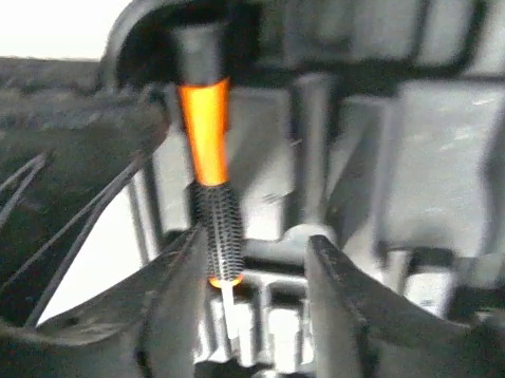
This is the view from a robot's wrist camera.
What distance along the pointing axis separates the jaws from the small orange-and-black precision screwdriver?
0.6 inches
Estimate the left/right move needed to align the gripper with the small orange-and-black precision screwdriver.
left by 0.5 inches
